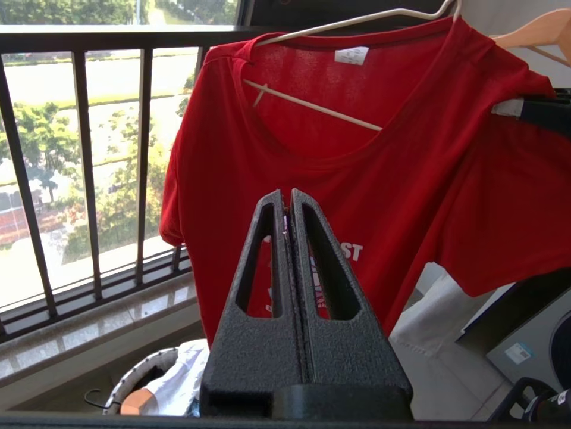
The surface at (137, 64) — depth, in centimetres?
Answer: Roughly 89.2 cm.
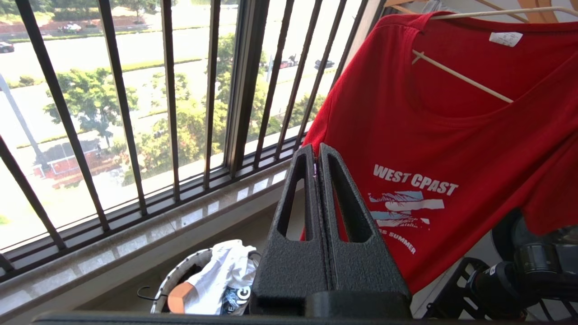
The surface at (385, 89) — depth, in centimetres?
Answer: Roughly 46.7 cm.
